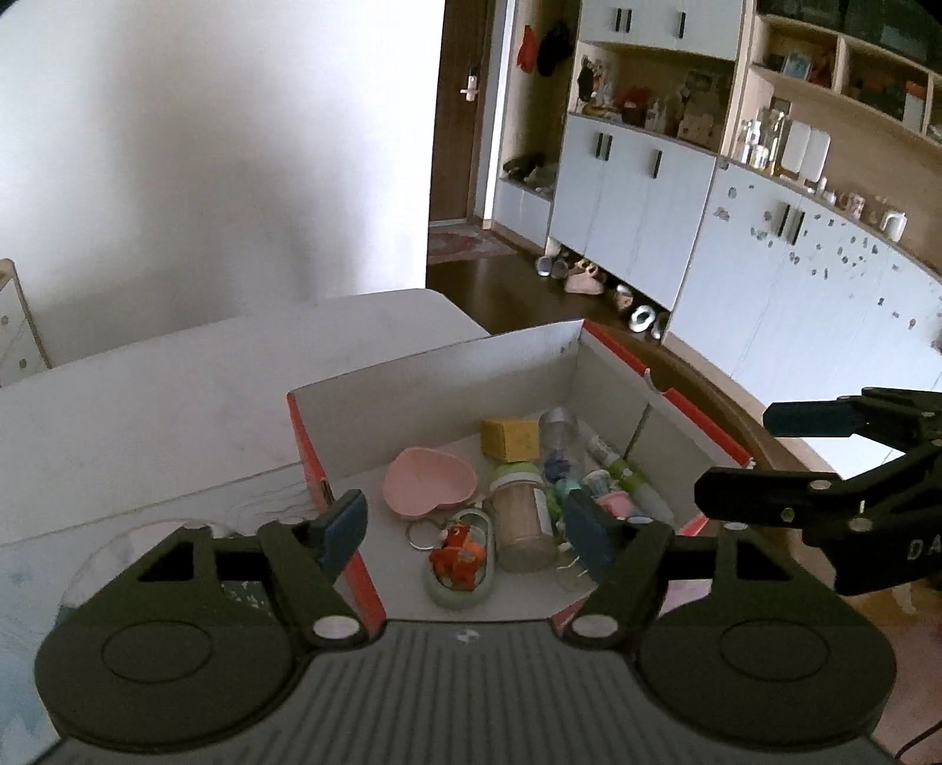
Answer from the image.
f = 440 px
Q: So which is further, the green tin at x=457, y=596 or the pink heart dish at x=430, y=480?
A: The pink heart dish
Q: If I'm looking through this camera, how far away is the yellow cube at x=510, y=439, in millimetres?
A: ~334 millimetres
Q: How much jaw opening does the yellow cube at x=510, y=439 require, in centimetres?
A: ~3.4 centimetres
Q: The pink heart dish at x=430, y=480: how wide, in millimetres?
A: ~74 millimetres
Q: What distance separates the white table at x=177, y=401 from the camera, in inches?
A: ~16.2 inches
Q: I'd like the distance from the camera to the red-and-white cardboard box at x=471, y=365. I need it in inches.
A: ~14.3 inches
